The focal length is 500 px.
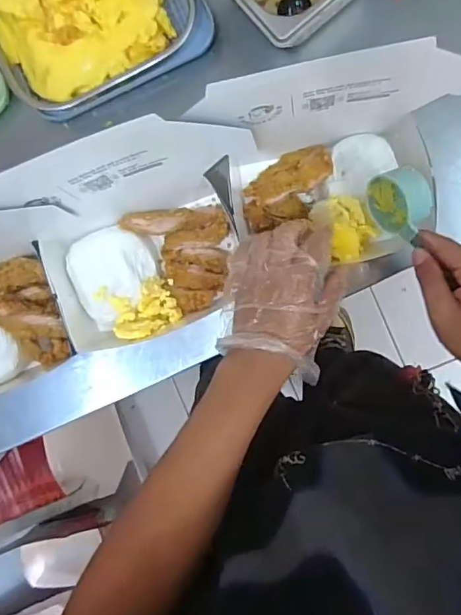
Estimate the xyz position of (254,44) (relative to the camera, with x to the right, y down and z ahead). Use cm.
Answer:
(2.6, -28.9, 52.5)

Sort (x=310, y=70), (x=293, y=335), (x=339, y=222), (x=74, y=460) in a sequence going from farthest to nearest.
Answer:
(x=74, y=460) → (x=339, y=222) → (x=293, y=335) → (x=310, y=70)

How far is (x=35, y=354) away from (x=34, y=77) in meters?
0.285

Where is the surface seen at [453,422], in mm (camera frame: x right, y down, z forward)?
(233, 118, 523)

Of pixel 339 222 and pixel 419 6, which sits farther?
pixel 419 6

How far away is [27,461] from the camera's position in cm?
115.3

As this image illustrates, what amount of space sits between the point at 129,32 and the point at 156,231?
200mm

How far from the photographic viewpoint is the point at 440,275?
16.15 inches

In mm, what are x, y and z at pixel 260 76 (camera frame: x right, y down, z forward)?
(24, -180, 375)

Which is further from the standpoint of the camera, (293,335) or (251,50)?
(251,50)

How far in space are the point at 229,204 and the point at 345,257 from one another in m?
0.122

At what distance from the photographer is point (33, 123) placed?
1.790 ft

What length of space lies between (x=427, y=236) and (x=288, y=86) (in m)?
0.172

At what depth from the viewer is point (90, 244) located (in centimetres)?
51.6

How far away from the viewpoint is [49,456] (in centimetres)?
120.2

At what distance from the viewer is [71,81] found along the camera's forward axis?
0.505 m

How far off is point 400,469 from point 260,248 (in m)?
0.211

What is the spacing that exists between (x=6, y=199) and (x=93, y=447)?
3.068 ft

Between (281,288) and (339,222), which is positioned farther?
(339,222)

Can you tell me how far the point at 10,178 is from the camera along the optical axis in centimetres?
39.7

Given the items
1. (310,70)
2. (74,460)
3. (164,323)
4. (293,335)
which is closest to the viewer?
(310,70)

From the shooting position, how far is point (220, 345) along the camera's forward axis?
45.4cm

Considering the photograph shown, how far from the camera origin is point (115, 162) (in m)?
0.419
